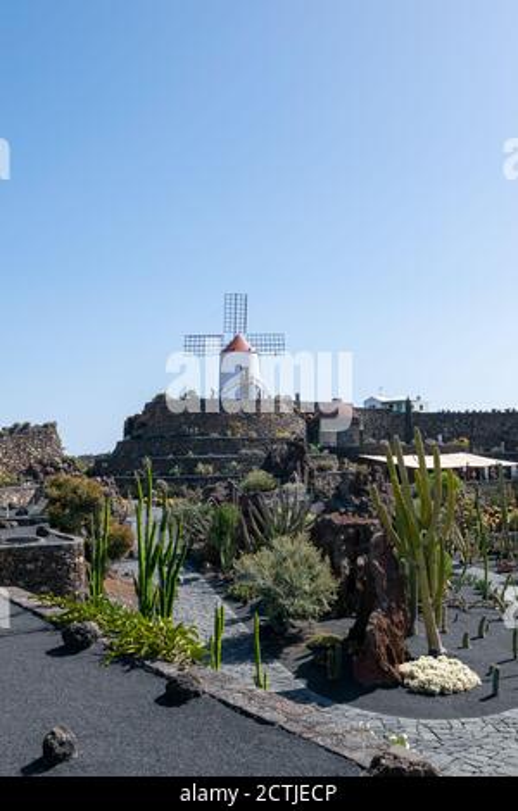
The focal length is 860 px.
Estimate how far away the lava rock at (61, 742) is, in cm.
595.7
